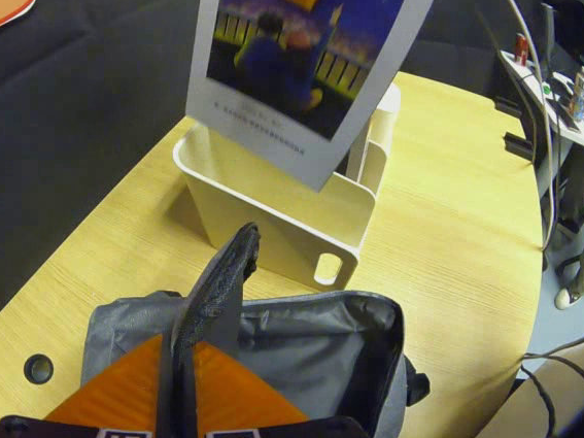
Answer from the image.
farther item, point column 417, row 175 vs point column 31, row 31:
point column 417, row 175
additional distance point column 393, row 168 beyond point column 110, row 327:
23.2 centimetres
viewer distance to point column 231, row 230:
42.8 centimetres
